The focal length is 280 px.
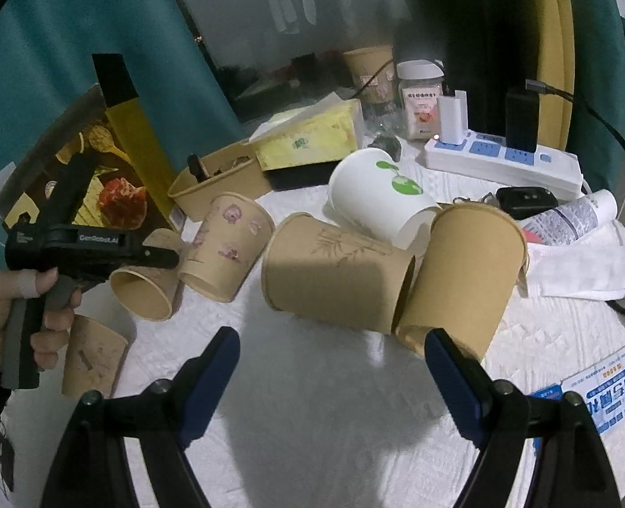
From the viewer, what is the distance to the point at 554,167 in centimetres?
19.7

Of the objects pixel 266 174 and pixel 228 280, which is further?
pixel 266 174

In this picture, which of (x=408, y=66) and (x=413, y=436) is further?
(x=408, y=66)

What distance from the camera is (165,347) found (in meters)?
0.236

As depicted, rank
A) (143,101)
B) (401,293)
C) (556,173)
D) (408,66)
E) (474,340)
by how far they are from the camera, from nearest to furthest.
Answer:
(474,340)
(401,293)
(556,173)
(408,66)
(143,101)

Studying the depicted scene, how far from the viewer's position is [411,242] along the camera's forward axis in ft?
0.560

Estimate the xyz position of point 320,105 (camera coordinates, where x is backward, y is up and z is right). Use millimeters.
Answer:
(-263, 159, 7)

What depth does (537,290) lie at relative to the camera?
5.89 inches

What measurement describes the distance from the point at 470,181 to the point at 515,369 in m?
0.211

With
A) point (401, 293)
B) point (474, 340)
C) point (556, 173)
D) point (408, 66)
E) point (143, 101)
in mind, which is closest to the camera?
point (474, 340)

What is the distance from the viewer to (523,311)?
150 mm

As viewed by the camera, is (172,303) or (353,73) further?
(353,73)

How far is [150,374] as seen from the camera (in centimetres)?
21.6

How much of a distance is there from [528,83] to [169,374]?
0.462 metres

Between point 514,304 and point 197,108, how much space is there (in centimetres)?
46.0

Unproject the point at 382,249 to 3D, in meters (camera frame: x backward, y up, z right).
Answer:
(-0.161, 0.003, 0.041)

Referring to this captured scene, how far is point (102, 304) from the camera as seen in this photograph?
33.0 cm

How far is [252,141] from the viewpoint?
302mm

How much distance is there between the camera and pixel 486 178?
251mm

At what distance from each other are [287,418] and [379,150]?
8.96 inches

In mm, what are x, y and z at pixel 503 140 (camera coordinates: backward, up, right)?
(-253, 138, 228)

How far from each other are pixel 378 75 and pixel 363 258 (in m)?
0.308

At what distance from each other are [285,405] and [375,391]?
0.202 feet
